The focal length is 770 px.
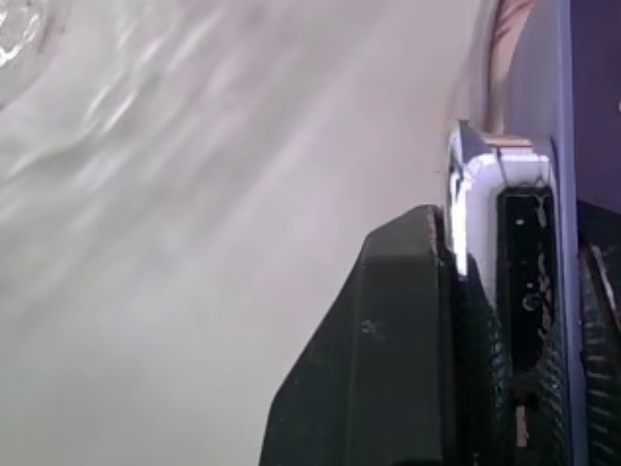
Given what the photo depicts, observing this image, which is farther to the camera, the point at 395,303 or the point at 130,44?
the point at 130,44

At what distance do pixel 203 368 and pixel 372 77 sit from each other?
0.08m

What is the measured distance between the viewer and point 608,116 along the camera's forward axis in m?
0.14

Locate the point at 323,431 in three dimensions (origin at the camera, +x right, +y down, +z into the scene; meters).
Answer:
(0.001, 0.016, 0.063)

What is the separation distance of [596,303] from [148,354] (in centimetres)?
13.6

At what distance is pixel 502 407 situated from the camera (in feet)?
0.24

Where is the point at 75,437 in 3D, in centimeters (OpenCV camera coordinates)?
(-5.2, 4.5, 18.6)

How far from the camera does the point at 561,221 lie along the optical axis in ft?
0.23

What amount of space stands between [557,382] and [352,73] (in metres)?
0.13

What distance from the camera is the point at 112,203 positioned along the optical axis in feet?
0.62

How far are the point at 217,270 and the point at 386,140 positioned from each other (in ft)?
0.16

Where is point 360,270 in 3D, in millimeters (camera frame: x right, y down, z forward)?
(5, 3, 74)

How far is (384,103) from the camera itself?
18.6 cm

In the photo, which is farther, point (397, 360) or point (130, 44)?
point (130, 44)

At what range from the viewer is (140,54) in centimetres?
18.9

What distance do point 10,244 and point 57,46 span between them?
0.05 metres

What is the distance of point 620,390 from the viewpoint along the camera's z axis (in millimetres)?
61

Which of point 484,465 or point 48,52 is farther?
point 48,52

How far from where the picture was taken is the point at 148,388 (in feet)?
0.61

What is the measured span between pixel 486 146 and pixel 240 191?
0.387 feet

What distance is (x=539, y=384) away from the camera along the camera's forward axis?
73mm
